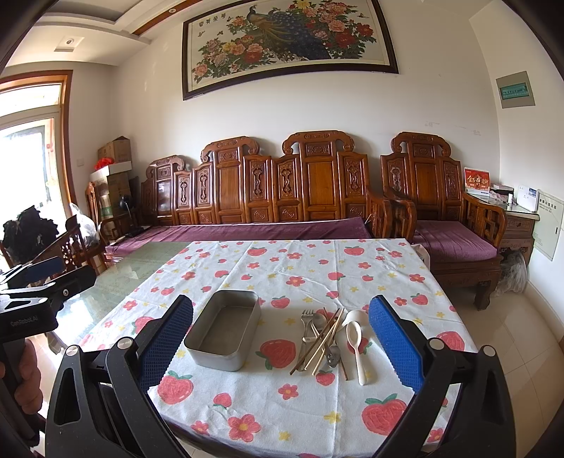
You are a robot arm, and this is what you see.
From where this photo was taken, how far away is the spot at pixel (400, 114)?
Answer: 1.24 meters
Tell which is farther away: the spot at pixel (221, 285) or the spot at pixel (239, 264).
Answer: the spot at pixel (239, 264)
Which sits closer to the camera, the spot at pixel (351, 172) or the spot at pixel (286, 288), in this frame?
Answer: the spot at pixel (286, 288)
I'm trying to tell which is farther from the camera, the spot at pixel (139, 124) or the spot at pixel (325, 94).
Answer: the spot at pixel (139, 124)
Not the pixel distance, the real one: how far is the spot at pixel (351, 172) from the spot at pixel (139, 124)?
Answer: 2.14 meters
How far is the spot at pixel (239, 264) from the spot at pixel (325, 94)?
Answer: 1.36 meters
